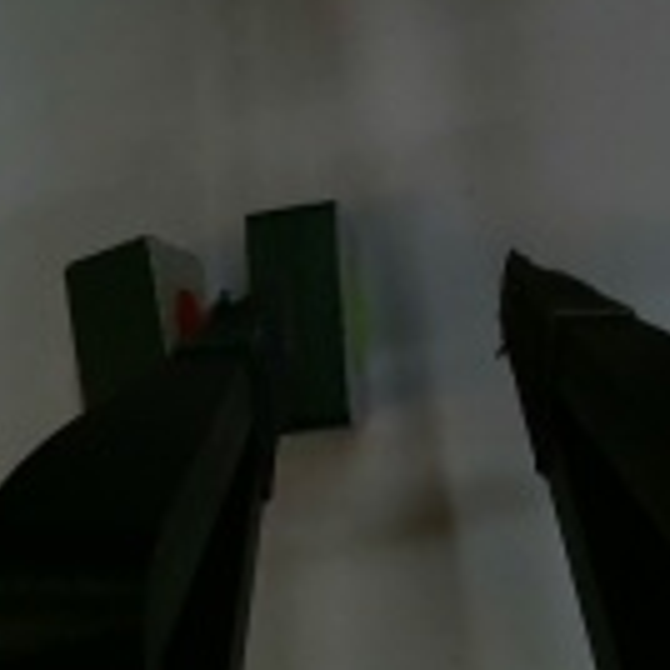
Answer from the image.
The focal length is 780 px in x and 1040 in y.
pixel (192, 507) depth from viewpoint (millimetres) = 91
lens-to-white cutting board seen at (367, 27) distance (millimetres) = 205
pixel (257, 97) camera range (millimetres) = 208
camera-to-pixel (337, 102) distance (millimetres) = 205
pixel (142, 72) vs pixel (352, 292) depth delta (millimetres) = 31
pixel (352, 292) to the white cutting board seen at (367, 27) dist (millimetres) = 59
